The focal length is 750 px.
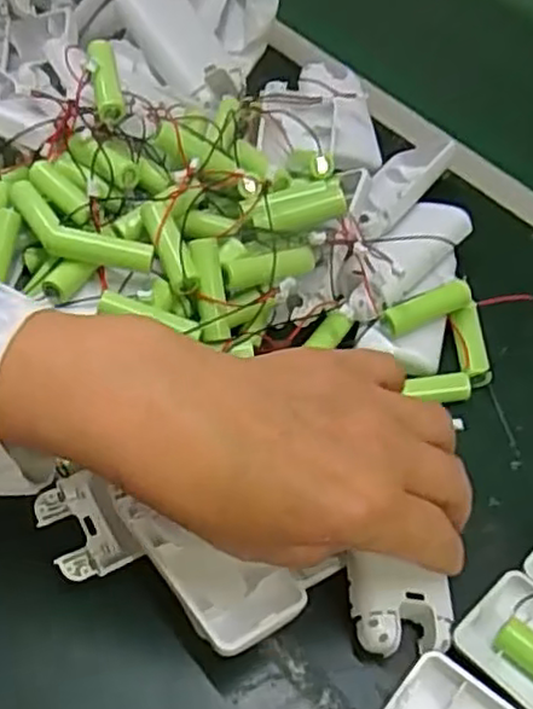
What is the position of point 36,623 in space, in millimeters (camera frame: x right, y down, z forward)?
(-101, 119, 316)

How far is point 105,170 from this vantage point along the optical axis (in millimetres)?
400

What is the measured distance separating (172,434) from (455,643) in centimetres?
15.4

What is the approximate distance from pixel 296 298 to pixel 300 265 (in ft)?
0.057

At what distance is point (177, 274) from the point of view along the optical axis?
1.181 feet

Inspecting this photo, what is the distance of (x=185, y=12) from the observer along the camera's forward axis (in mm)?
512

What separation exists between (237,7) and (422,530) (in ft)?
1.327

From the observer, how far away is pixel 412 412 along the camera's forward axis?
0.292 meters

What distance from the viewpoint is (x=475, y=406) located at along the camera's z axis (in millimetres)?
385

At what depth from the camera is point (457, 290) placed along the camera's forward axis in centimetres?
40.0

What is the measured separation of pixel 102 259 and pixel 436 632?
0.225 meters

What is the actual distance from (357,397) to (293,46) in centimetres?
39.0

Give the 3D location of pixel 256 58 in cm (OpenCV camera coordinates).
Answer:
(-0.8, -19.9, 53.6)

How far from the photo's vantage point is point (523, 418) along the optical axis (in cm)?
38.3

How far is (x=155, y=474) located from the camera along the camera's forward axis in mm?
243

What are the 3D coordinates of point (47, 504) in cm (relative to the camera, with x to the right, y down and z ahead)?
(-9.5, 6.5, 31.5)

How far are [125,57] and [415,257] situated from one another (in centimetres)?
23.2

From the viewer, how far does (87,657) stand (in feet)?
1.014
